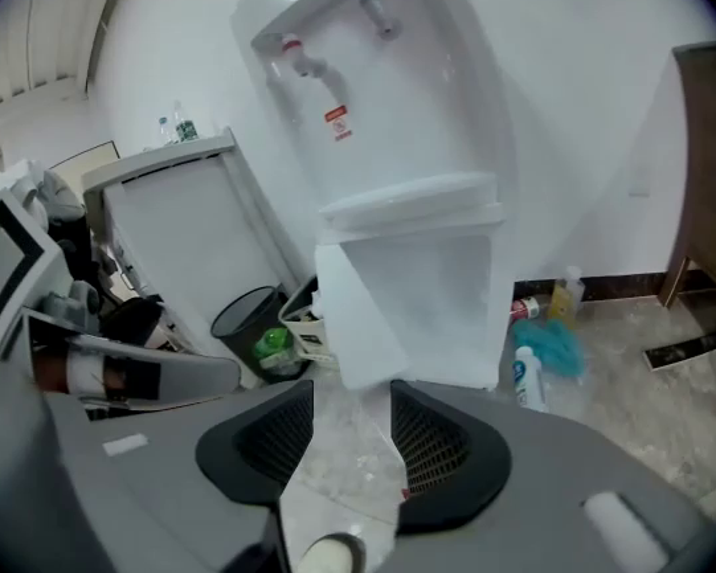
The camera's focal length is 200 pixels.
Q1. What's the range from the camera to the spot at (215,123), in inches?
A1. About 18.0 inches.

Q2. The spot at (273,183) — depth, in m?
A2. I'd say 0.550 meters.

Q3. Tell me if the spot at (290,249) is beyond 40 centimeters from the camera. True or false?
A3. true

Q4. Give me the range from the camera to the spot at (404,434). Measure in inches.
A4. The camera is 3.6 inches from the spot at (404,434).

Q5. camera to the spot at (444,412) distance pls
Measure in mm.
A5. I'd say 68 millimeters.

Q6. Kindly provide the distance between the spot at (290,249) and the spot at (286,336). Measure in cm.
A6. Looks like 33.1 centimeters.

